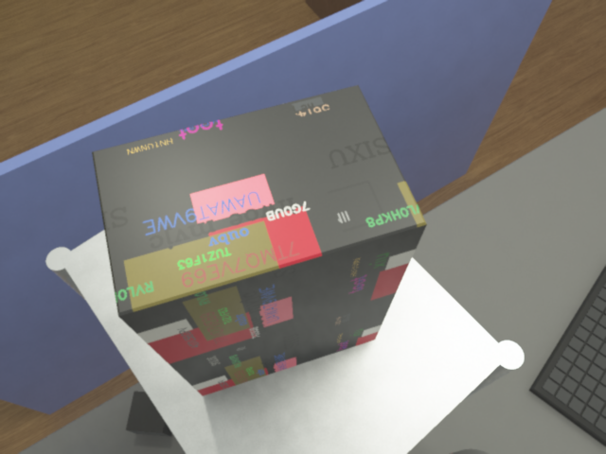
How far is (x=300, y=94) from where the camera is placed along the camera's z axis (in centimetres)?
91.0

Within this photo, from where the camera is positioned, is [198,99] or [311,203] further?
[198,99]

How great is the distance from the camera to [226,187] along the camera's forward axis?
18.2cm

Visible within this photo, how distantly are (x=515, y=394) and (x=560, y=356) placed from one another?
84 millimetres

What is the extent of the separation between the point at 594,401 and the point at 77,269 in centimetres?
67.6

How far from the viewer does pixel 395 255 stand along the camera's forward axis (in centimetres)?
19.2

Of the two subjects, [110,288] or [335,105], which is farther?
[110,288]

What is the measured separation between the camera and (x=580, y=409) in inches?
26.92

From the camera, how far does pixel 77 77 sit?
198.3 cm

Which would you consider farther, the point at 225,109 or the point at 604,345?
the point at 225,109

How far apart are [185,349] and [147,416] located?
1.659 ft

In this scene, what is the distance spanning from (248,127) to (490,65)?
1193mm

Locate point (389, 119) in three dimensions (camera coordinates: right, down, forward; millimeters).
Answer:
(196, -243, 1164)

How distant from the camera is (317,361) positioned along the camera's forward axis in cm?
30.2

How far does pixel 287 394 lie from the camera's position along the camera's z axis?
0.961 feet

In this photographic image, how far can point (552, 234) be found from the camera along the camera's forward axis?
2.701 ft

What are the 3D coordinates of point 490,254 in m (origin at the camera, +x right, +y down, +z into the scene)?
(0.294, 0.044, 0.807)

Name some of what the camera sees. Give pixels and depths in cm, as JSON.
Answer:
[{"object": "box", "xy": [258, 236], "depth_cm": 17.3}]
